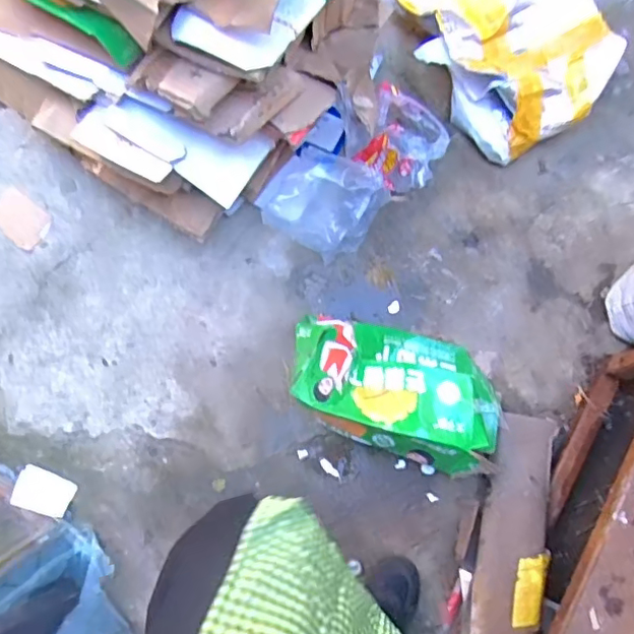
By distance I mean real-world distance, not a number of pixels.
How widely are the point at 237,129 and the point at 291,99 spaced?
0.400 feet

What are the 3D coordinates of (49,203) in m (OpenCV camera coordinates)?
(-0.590, -0.250, 1.310)

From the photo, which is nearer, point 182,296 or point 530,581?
point 530,581

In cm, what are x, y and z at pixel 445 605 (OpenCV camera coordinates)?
(24.7, 55.4, 114.4)

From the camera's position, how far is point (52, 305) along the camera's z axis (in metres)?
1.265

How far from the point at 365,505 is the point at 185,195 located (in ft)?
2.353

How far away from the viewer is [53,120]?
3.665ft

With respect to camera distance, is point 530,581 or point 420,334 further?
point 420,334

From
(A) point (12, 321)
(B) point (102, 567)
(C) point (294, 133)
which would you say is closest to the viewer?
(C) point (294, 133)

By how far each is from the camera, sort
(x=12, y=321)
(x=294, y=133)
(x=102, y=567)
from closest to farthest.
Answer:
(x=294, y=133), (x=102, y=567), (x=12, y=321)

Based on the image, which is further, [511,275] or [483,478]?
[511,275]

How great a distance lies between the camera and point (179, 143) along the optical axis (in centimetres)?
105.4

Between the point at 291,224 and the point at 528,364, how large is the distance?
583 millimetres

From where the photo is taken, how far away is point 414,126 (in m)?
1.291

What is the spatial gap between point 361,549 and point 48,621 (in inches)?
24.40

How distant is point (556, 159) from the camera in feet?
4.427

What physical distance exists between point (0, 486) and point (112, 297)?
1.414ft

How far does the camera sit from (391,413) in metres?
1.052

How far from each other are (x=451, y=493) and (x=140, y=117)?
91.5cm

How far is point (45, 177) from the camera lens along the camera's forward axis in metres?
1.330

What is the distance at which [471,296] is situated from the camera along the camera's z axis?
4.184ft

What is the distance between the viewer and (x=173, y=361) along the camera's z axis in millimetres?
1240

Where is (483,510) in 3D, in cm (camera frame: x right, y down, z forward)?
(32.1, 37.4, 114.8)
